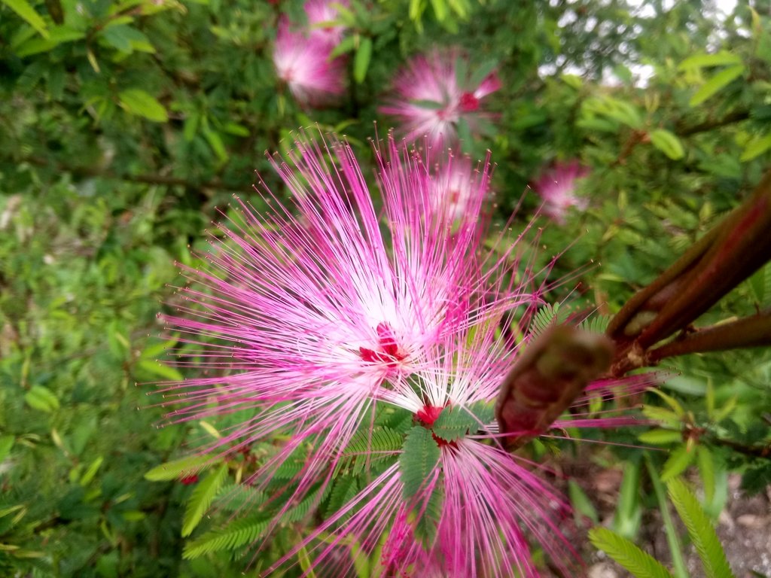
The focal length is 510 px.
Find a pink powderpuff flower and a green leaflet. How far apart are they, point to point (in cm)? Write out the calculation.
Pink powderpuff flower: pixel (325, 302), depth: about 9.6 cm
Green leaflet: pixel (227, 537), depth: about 9.9 cm
Difference across the image: about 4.9 cm
Depth difference = 9.9 - 9.6 = 0.3 cm
Distance = sqrt(difference across the image^2 + depth difference^2) = sqrt(4.9^2 + 0.3^2) = 4.9 cm
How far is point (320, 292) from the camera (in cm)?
9.6
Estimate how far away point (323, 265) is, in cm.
9.7
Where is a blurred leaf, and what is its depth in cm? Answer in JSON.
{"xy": [181, 468], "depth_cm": 10.7}
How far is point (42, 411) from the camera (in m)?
0.145
